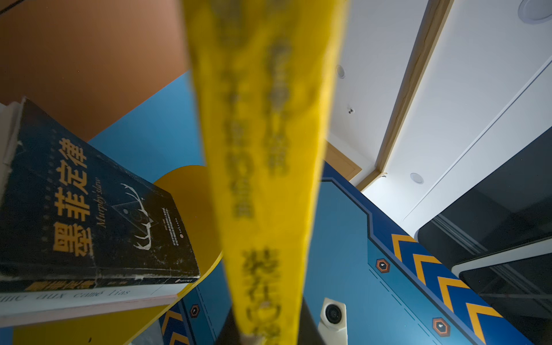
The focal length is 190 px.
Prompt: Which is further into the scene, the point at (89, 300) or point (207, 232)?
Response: point (207, 232)

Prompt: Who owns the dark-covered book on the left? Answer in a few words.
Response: Can't tell from the photo.

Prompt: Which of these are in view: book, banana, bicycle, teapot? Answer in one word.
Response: Book

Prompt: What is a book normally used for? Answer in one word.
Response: Reading

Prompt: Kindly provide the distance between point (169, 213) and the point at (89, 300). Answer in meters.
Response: 0.139m

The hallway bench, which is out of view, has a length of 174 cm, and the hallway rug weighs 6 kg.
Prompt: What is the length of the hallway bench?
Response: The hallway bench is 174 cm long.

